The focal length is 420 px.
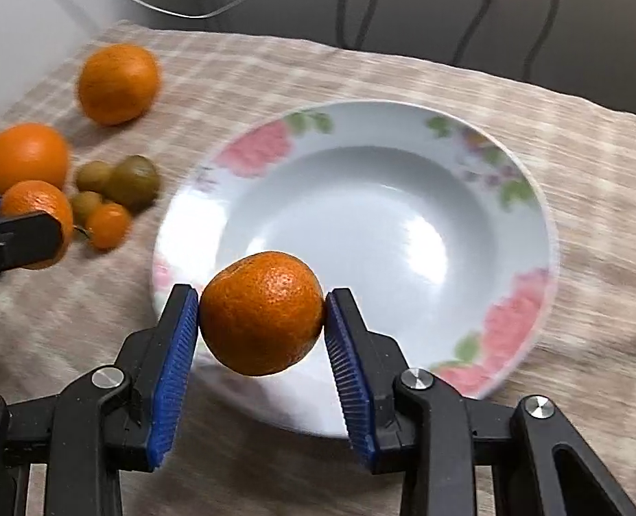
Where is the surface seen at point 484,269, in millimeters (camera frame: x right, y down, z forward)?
(75, 7, 179)

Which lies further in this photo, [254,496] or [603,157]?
[603,157]

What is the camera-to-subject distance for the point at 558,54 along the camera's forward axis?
1.148 ft

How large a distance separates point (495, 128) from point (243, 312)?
0.221m

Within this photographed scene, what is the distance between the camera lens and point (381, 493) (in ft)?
0.469

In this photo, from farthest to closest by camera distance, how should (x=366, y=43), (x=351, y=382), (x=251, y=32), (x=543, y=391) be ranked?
(x=251, y=32) > (x=366, y=43) > (x=543, y=391) > (x=351, y=382)

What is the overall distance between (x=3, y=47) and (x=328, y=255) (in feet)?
1.408

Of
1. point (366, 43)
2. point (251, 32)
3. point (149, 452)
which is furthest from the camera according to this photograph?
point (251, 32)

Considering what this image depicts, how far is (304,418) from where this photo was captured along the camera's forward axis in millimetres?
137

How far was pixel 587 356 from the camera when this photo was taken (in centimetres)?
16.2

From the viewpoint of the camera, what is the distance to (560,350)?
0.548 feet

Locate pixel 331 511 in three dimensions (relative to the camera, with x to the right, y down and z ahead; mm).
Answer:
(9, 97, 140)

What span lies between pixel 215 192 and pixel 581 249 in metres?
0.197

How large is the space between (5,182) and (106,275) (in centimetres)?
9.7

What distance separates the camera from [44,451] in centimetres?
6.2

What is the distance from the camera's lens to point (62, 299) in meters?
0.206

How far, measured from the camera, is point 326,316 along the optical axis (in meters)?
0.120

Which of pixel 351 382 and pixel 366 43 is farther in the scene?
pixel 366 43

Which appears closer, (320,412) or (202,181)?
(320,412)

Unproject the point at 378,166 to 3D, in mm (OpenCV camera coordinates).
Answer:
(33, -49, 225)

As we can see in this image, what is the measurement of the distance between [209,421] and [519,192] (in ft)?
0.559

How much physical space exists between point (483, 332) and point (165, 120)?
0.880ft

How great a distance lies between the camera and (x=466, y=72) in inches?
11.57
